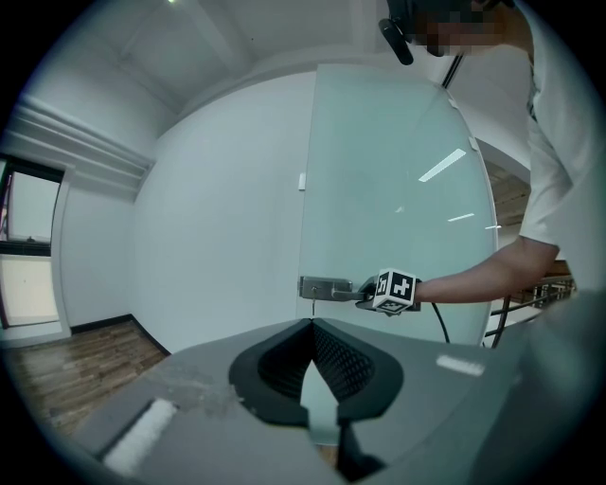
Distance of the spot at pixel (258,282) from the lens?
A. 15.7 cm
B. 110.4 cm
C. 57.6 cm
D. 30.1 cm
C
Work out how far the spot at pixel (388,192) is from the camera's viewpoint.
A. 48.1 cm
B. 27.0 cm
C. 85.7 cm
A
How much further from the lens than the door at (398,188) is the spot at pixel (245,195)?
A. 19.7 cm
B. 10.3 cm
B
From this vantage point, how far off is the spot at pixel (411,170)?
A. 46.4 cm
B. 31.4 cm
A
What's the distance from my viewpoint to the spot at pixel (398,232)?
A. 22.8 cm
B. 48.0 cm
B
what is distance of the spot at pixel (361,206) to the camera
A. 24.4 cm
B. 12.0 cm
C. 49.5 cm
C
